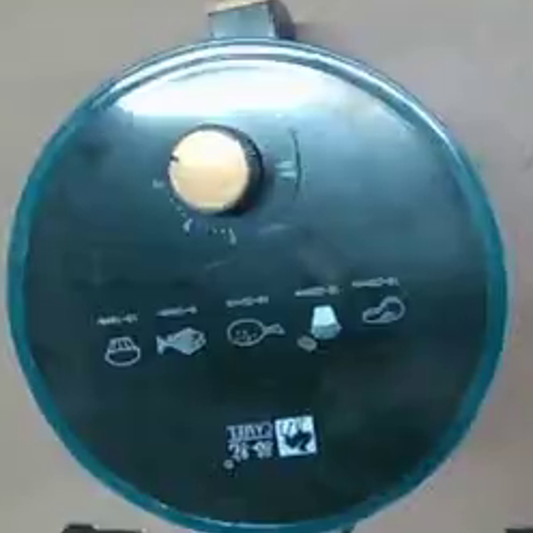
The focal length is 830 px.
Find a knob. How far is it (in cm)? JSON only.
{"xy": [211, 168], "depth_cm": 31.9}
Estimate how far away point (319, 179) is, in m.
0.336
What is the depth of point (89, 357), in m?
0.351
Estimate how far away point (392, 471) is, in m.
0.349
